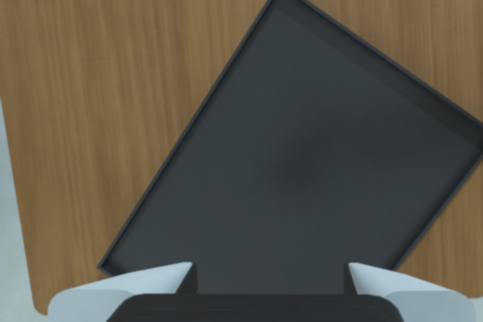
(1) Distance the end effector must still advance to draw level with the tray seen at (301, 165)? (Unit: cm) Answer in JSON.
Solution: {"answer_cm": 12.2}
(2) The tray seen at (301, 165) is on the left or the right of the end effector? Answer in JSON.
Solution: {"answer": "right"}
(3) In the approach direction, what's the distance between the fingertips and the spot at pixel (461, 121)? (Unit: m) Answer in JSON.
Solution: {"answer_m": 0.119}
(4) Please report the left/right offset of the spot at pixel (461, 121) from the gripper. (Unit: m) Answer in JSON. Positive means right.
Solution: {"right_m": 0.129}
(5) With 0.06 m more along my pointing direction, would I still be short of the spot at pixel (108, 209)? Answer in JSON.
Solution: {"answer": true}
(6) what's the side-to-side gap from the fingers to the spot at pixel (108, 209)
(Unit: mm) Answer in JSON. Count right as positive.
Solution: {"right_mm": -134}
